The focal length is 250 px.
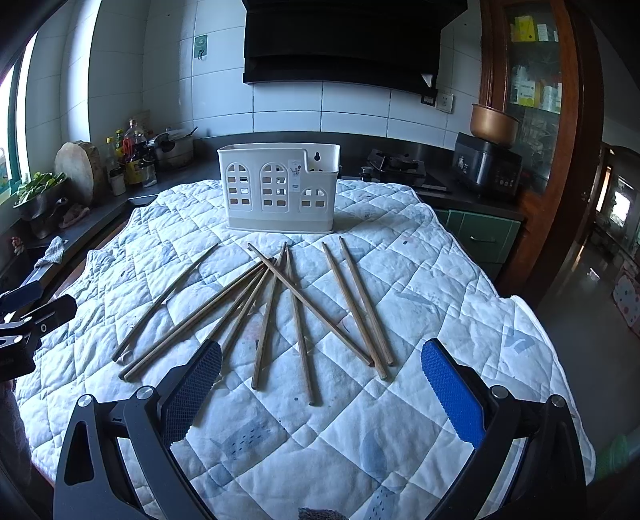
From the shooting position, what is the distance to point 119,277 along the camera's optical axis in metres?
0.297

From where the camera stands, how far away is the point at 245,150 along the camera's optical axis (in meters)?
0.328

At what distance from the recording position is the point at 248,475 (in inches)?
5.08

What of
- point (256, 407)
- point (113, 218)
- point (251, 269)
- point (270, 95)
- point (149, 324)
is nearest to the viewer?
point (256, 407)

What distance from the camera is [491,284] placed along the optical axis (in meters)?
0.319

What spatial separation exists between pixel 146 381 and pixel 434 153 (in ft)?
4.555

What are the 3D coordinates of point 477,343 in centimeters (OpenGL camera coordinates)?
(17.9, -8.0, -22.8)

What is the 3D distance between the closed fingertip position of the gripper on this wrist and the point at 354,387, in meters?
0.099

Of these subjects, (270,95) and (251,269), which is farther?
(270,95)

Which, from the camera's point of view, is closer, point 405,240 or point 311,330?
point 311,330

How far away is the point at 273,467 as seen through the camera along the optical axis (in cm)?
13.7

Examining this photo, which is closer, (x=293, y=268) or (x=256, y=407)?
(x=256, y=407)

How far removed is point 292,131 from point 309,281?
996 millimetres

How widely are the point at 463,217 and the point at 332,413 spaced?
2.694 feet

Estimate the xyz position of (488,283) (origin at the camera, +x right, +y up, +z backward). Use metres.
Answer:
(0.266, -0.016, -0.321)

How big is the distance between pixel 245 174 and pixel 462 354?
386 millimetres

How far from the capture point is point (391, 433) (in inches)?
6.30

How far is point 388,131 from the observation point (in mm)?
1046

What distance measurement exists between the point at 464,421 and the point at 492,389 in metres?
0.015

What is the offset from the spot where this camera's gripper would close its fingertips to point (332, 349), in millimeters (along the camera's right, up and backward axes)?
(12, -38, -102)

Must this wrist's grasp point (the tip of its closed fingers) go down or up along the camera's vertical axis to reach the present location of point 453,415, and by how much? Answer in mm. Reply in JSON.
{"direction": "down", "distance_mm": 17}

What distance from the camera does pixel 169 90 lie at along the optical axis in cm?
83.4

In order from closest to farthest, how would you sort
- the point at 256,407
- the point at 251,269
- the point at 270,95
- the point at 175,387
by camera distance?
1. the point at 175,387
2. the point at 256,407
3. the point at 251,269
4. the point at 270,95

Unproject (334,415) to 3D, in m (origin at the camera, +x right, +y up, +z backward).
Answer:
(0.012, -0.116, -0.176)

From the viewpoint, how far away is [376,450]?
0.149 metres

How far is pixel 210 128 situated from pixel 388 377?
4.270 ft

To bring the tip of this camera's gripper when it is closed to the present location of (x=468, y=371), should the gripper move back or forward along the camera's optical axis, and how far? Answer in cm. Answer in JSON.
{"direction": "back", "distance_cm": 5.3}
